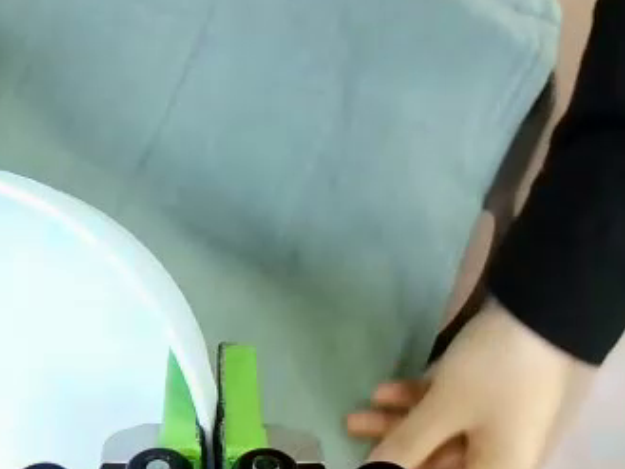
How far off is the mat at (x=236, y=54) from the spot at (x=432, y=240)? Somewhere around 6.4 inches.
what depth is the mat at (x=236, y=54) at It's about 16.1 inches away.
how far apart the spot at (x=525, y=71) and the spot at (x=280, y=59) Best guess: 5.9 inches.
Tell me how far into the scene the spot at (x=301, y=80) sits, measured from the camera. Roughly 16.1 inches from the viewpoint.
